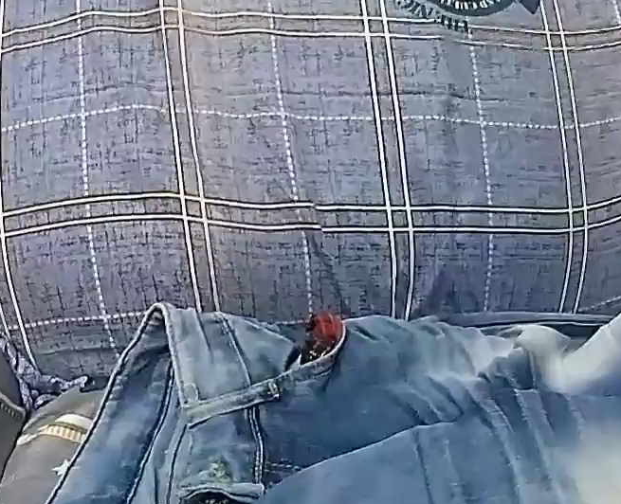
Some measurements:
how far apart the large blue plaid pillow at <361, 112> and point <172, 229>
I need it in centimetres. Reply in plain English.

Just about 16.4 cm.

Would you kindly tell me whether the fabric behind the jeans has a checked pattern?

Yes, it does.

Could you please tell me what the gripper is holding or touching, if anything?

No gripper can be clearly seen in this photo, so I can't tell whether it is holding or touching anything.

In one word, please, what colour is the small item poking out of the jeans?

Red

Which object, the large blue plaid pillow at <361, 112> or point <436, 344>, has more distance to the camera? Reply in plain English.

The farther one is the large blue plaid pillow at <361, 112>.

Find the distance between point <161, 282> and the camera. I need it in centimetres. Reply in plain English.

It's 40.9 cm away.

